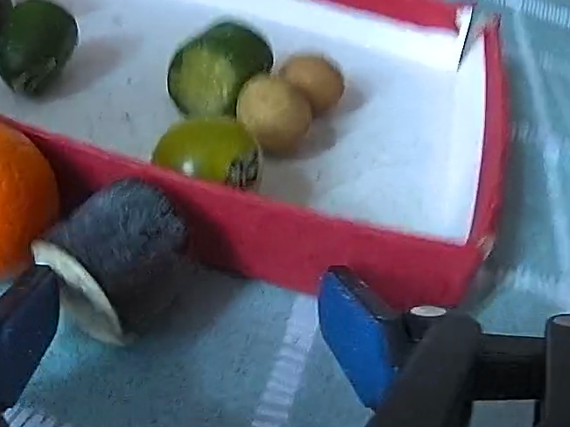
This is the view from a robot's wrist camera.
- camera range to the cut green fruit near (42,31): 24.6 cm
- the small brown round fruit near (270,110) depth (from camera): 22.5 cm
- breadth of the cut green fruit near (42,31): 2.8 cm
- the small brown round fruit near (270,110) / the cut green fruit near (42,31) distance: 9.2 cm
